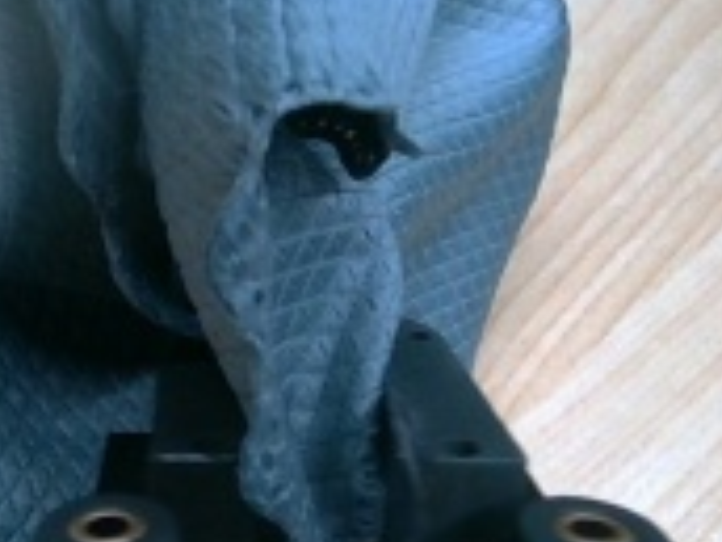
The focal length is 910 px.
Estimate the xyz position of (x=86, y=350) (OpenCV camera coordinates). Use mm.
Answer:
(-31, 9, 99)

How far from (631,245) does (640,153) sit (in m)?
0.024

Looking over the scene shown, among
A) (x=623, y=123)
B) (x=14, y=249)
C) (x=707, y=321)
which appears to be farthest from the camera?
(x=623, y=123)

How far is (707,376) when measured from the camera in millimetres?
157

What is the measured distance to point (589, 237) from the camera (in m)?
0.166

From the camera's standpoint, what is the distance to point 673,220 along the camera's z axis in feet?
0.579

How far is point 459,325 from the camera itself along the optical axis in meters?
0.118

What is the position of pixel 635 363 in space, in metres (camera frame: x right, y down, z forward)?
(0.043, 0.015, 0.153)

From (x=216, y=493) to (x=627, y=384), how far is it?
0.095 meters

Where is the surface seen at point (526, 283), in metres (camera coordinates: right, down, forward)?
(0.026, 0.002, 0.154)

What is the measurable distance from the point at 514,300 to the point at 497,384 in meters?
0.017

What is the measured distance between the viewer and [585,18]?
0.668ft

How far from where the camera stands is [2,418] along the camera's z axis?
0.091 meters

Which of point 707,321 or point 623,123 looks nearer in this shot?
point 707,321

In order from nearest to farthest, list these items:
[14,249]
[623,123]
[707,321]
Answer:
[14,249], [707,321], [623,123]

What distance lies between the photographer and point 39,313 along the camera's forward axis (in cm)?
9.7

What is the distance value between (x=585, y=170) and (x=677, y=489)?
6.1cm

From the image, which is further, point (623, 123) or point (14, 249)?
point (623, 123)

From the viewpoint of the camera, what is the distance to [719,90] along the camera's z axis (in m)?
0.205

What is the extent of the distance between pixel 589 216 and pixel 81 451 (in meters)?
0.105

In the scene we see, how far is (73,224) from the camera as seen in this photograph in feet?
0.295
